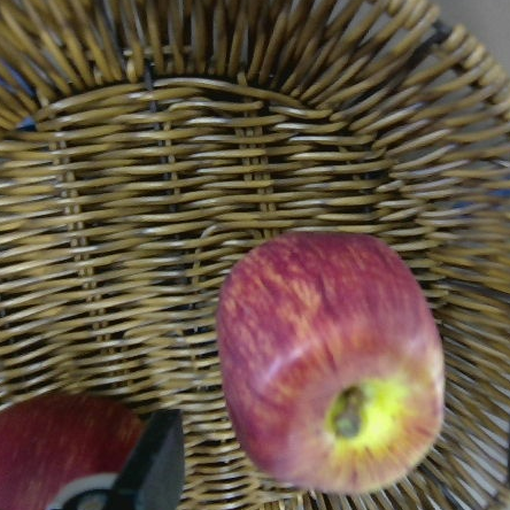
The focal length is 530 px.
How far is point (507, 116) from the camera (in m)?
0.145
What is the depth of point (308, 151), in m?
0.177
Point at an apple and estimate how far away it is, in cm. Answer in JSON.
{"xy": [326, 358], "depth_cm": 12.5}
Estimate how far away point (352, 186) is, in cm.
18.0
